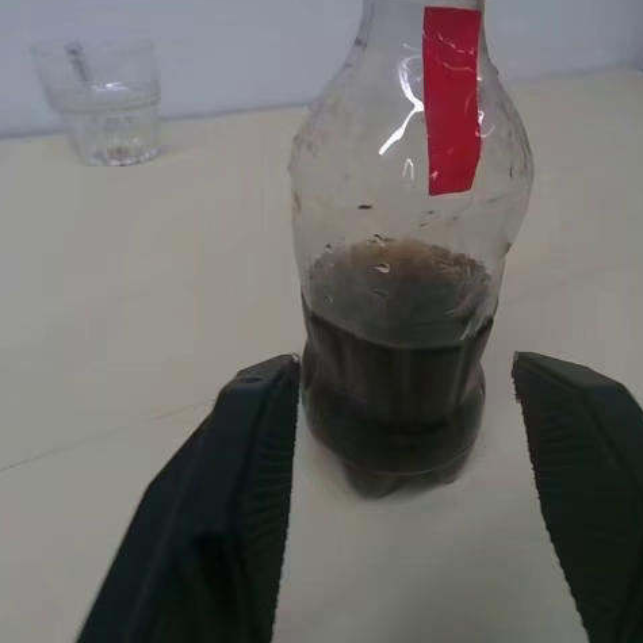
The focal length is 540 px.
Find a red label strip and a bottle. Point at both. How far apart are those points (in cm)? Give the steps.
Red label strip: pixel (452, 30), depth ≈ 10.4 cm
Bottle: pixel (410, 168), depth ≈ 11.7 cm
Offset in the image plane ≈ 2.5 cm
Depth offset = 11.7 - 10.4 = 1.3 cm
Total distance = √(offset in the image plane² + depth offset²) = √(2.5² + 1.3²) = 2.8 cm
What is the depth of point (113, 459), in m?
0.185
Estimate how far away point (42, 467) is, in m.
0.182
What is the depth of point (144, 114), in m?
0.404
